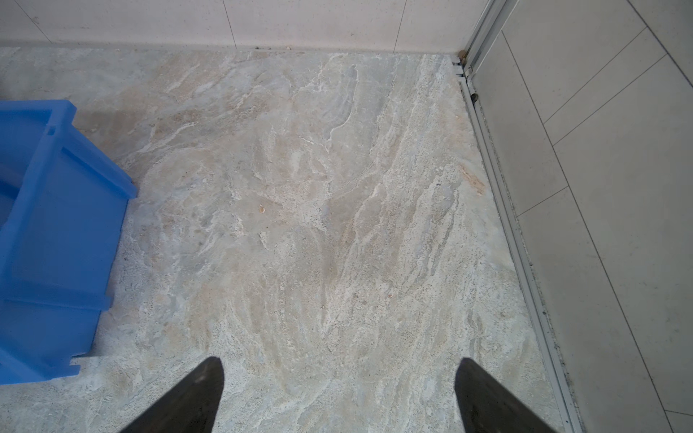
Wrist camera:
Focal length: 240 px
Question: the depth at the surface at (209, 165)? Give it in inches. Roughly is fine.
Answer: 14

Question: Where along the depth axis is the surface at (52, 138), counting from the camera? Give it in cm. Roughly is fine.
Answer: 23

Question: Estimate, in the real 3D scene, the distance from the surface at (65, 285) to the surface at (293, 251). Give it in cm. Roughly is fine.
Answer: 23

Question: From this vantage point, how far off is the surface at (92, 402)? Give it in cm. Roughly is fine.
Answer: 25

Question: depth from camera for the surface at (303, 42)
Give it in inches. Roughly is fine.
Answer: 19

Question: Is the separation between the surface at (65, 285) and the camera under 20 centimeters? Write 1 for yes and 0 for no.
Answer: 0

